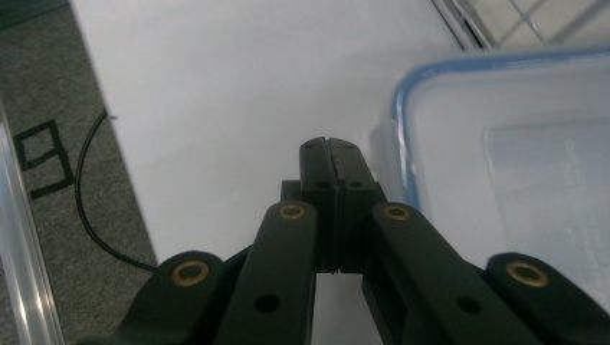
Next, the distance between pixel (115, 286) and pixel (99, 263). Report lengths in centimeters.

Somewhere around 8.0 centimeters.

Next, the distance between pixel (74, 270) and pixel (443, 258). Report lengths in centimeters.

Somewhere around 107.9 centimeters.

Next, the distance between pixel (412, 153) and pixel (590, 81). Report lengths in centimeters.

Somewhere around 11.0 centimeters.

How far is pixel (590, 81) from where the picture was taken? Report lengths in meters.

Close to 0.170 meters.

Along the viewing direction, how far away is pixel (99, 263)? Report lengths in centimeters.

Estimated at 87.0 centimeters.

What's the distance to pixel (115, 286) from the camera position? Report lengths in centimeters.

It's roughly 85.7 centimeters from the lens.

